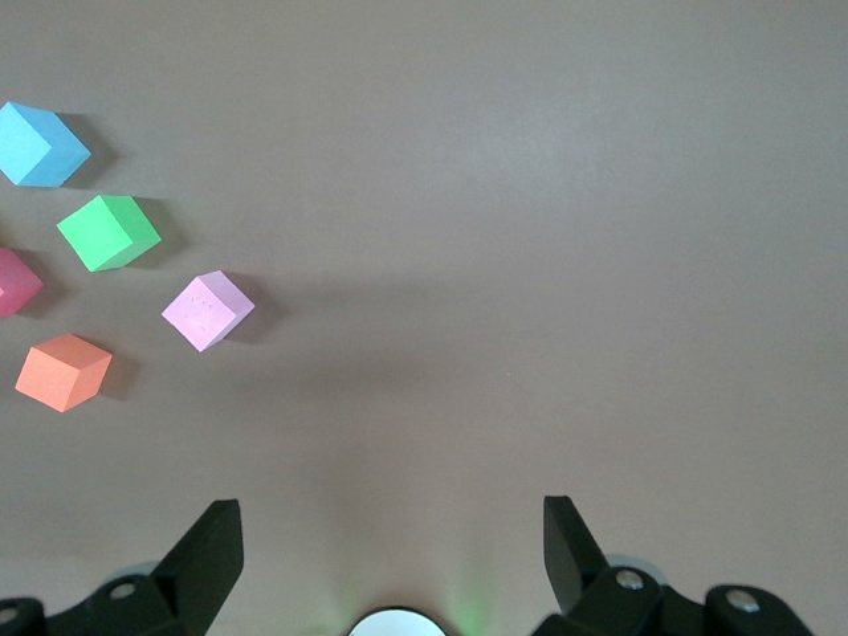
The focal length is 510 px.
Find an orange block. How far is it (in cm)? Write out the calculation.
Location: (62, 371)
Edges: (46, 405), (79, 338)
Size in pixels = sqrt((79 - 46)^2 + (405 - 338)^2) = 75 px
Actual size ≈ 8.5 cm
Depth = focal length * actual size / size in pixels = 510 * 8.5 / 75 = 57.8 cm
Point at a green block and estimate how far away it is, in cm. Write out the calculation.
Location: (110, 232)
Edges: (76, 253), (140, 211)
Size in pixels = sqrt((140 - 76)^2 + (253 - 211)^2) = 77 px
Actual size ≈ 8.1 cm
Depth = focal length * actual size / size in pixels = 510 * 8.1 / 77 = 53.6 cm
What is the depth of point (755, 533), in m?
0.658
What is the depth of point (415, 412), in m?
0.641
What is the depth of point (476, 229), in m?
0.589
